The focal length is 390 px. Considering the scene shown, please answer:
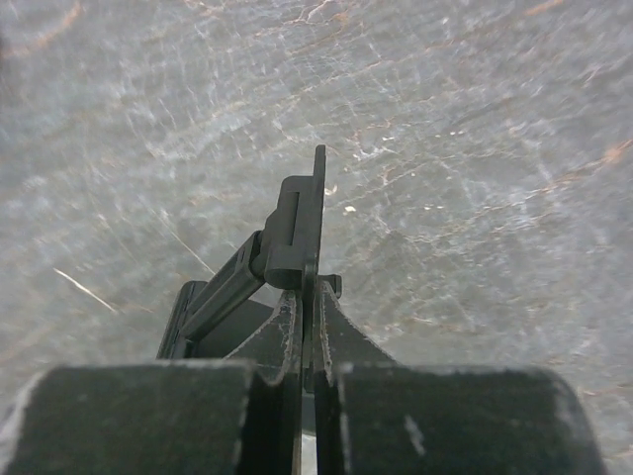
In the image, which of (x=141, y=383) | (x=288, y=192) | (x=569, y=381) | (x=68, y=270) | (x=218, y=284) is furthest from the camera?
(x=68, y=270)

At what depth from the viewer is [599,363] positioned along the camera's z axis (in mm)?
276

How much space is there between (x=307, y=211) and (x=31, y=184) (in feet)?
1.12

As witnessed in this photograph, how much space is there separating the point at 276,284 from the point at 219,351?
0.09 metres

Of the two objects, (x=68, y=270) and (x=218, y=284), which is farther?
(x=68, y=270)

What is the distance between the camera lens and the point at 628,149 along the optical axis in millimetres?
327

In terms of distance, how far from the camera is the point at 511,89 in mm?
355

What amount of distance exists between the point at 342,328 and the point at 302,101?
30.9 centimetres

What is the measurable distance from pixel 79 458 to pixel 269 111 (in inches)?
14.30

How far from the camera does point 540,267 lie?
0.987 feet

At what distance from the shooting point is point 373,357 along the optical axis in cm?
8.0

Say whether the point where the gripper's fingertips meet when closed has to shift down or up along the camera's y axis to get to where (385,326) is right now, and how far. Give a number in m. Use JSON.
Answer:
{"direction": "down", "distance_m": 0.046}

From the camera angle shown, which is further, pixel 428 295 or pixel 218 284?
pixel 428 295

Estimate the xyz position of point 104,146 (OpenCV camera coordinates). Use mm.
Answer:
(-200, -87, 365)

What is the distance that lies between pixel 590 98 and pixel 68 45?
52.5cm

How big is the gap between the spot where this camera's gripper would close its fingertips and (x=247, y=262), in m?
0.03

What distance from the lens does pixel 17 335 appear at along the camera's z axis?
0.31m

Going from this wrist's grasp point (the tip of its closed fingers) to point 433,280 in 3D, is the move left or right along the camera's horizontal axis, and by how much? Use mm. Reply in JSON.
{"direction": "right", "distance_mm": 95}

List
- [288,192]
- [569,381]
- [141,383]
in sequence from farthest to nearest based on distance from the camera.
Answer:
1. [569,381]
2. [288,192]
3. [141,383]

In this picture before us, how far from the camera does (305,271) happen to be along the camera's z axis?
5.06 inches

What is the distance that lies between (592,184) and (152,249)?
374 mm

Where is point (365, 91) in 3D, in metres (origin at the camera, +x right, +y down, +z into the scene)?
(0.048, -0.139, 0.365)

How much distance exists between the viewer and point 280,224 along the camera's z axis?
14.0 cm

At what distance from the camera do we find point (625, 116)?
338mm

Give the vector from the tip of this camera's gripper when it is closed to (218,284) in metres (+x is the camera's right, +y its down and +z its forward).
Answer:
(-0.041, 0.000, 0.024)

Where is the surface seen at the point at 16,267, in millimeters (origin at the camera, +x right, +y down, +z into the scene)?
(-259, 25, 332)

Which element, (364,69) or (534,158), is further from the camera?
(364,69)
